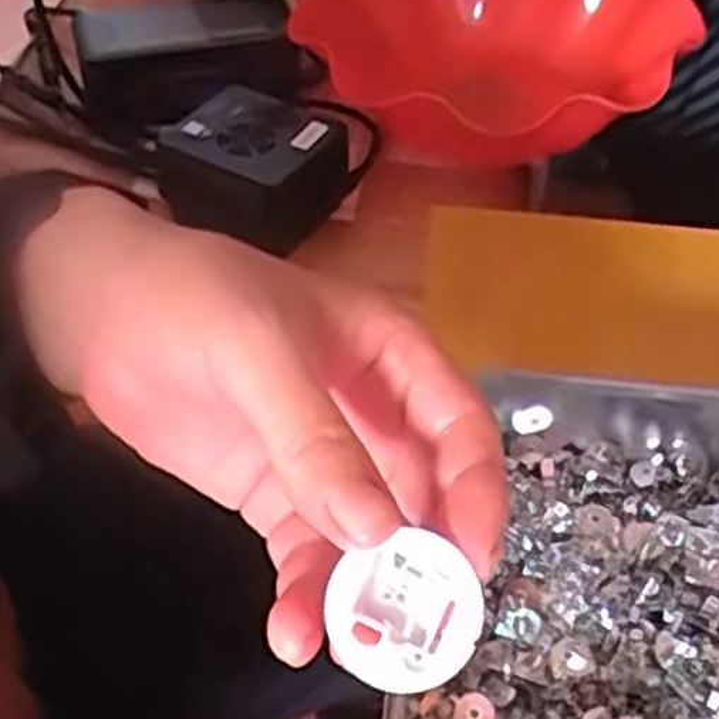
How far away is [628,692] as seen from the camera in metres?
0.29

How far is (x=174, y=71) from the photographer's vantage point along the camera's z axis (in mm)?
589

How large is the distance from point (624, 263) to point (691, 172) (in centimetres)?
35.9

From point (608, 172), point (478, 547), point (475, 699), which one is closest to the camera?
point (478, 547)

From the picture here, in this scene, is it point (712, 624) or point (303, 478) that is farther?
point (712, 624)

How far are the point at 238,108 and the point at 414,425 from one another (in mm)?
345

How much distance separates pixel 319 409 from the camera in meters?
0.23

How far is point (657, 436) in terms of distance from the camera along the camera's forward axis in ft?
1.13

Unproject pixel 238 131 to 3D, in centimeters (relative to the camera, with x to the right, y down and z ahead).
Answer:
(-6.6, -12.4, 54.1)

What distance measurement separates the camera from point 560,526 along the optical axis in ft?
1.07

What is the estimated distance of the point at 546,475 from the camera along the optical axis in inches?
13.43

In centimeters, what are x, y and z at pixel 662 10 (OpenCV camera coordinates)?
(18.7, -21.5, 61.0)

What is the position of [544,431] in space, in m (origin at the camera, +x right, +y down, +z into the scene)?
(0.064, 0.025, 0.344)

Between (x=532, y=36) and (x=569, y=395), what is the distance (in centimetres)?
39.7

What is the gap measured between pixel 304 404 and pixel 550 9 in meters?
0.54

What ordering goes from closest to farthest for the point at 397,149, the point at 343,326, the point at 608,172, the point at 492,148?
the point at 343,326 → the point at 492,148 → the point at 397,149 → the point at 608,172

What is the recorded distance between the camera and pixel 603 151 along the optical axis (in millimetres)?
938

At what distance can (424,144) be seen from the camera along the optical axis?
23.32 inches

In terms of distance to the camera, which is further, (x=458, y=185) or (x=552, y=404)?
(x=458, y=185)

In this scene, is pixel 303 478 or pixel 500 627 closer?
pixel 303 478

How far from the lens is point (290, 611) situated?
23.2 cm

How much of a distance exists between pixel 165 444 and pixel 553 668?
134 mm

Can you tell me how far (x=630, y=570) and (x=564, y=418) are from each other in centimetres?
5.9
